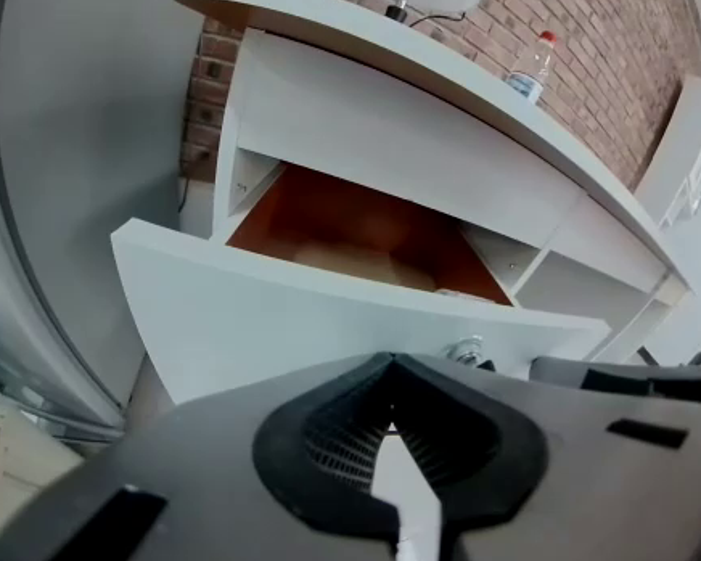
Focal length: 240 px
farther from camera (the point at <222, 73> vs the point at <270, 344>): The point at <222, 73>
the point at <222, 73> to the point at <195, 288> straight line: 70.9 cm
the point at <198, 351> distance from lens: 11.8 cm
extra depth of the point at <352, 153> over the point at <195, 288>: 5.4 cm
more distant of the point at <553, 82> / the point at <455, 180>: The point at <553, 82>
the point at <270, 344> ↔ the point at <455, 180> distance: 16.6 cm
